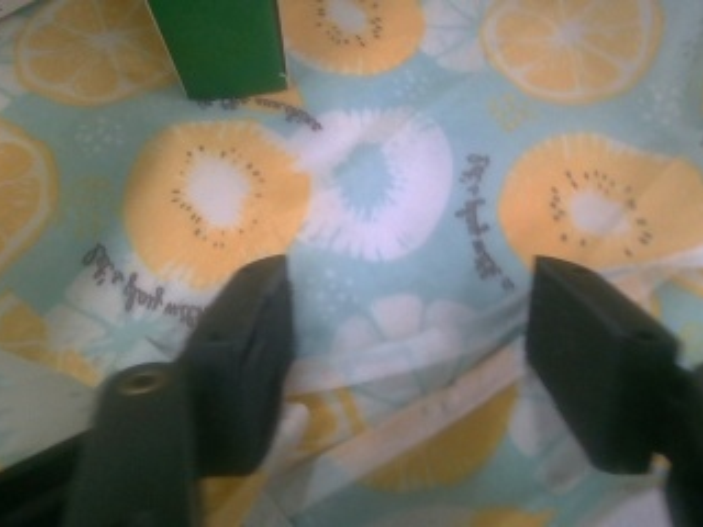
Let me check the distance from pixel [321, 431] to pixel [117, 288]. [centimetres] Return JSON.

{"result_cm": 5.6}

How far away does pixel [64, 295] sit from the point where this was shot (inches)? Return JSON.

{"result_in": 4.3}

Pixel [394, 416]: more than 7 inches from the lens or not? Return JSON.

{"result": false}

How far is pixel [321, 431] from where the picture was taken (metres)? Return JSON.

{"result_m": 0.101}

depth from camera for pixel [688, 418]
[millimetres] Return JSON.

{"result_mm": 61}

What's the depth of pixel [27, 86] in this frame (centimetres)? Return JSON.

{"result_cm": 12.6}

